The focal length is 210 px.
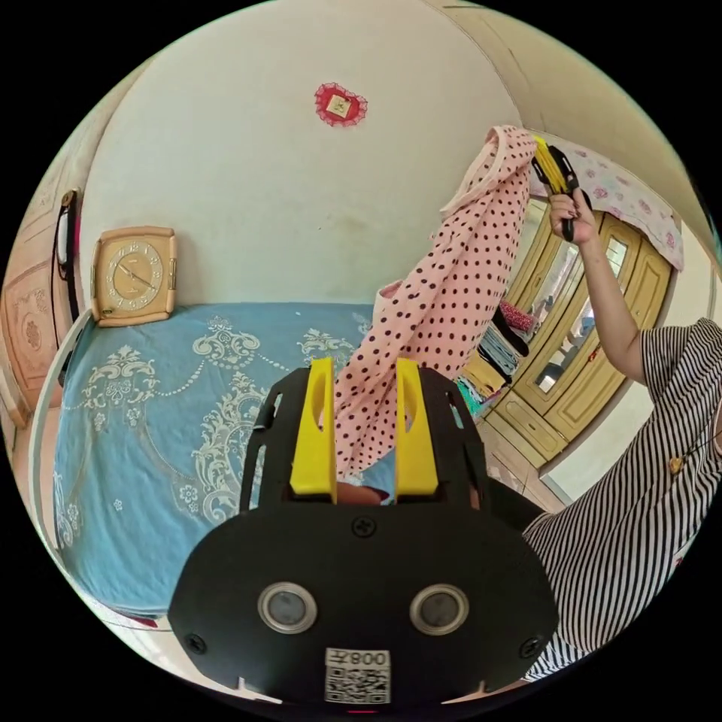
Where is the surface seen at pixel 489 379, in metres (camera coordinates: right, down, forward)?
(0.735, 0.068, 1.110)

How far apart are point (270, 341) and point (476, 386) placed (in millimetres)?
1116

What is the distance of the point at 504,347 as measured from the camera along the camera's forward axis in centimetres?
128.4

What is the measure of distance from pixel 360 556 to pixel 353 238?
179.9 centimetres

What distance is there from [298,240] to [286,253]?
12.4 cm

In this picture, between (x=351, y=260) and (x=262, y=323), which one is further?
(x=351, y=260)

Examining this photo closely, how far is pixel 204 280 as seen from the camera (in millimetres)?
1022

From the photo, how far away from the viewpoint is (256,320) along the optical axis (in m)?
1.155

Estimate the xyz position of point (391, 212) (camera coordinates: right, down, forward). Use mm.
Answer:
(233, -1306, 1501)

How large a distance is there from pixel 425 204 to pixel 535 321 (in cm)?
148.1

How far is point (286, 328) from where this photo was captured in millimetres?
1206

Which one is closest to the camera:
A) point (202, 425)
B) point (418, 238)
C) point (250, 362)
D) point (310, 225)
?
point (202, 425)

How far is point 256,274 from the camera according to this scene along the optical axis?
123.2cm

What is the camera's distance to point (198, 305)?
1061 mm

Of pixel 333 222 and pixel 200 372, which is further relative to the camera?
pixel 333 222

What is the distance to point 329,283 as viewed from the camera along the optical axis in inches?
64.67

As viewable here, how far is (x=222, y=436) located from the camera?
57.3cm

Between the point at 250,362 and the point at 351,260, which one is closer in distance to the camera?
the point at 250,362

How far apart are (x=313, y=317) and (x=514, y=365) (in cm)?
145.4

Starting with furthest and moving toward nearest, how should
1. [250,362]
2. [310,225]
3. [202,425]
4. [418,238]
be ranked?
[418,238] → [310,225] → [250,362] → [202,425]

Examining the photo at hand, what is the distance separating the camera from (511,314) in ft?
5.224

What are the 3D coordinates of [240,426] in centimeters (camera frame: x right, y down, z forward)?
(-41.5, 19.8, 62.6)

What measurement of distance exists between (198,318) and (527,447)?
11.731 feet
